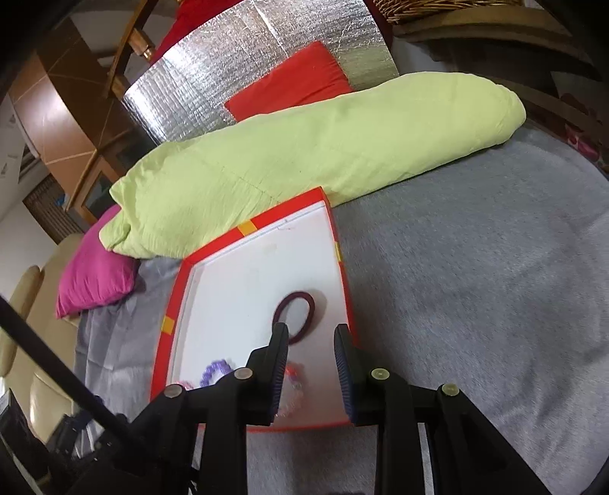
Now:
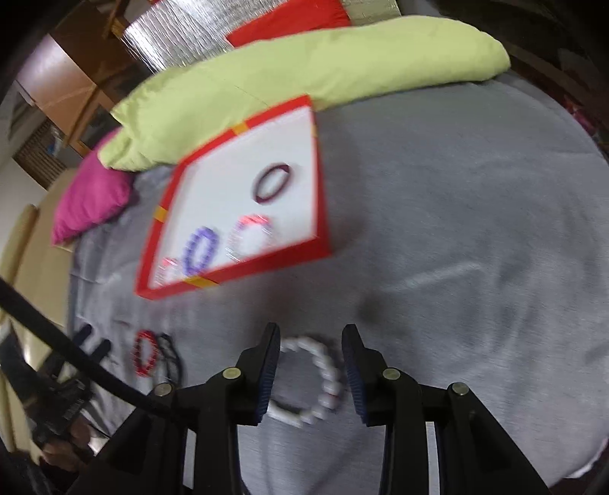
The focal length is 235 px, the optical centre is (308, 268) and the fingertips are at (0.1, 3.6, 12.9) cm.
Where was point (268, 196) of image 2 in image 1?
[293, 336]
